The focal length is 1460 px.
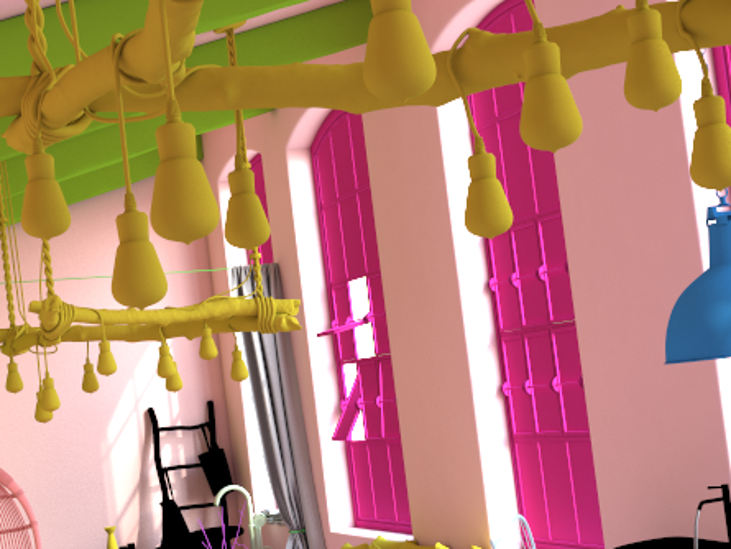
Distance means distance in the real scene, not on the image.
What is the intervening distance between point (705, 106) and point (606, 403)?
4.32 meters

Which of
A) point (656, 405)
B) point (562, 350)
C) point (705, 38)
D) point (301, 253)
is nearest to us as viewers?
point (705, 38)

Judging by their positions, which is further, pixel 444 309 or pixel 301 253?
pixel 301 253

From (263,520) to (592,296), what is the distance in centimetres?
530

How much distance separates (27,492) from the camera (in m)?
12.0

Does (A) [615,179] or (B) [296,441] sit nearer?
(A) [615,179]

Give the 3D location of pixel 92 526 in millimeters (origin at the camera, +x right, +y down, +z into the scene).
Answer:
(-2281, 2110, 12148)

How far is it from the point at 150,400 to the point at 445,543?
4.43 metres

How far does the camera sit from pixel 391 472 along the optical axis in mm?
9968

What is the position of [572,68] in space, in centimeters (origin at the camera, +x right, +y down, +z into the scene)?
(42, -41, 293)

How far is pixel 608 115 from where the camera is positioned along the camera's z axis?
6697 mm

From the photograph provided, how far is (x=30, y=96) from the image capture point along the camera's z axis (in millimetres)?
3092

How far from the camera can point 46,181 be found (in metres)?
2.98

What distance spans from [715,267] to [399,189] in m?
4.17

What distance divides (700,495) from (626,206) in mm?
1332

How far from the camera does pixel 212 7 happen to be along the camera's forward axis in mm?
6414

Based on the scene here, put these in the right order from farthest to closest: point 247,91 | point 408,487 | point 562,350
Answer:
point 408,487, point 562,350, point 247,91

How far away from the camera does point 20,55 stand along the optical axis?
6.07 meters

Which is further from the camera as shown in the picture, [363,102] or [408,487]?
[408,487]

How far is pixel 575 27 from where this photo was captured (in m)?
2.90

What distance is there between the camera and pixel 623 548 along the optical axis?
5.75 metres

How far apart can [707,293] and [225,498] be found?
26.7 ft

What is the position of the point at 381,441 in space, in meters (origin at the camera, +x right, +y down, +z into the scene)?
(0.11, 1.15, 10.06)
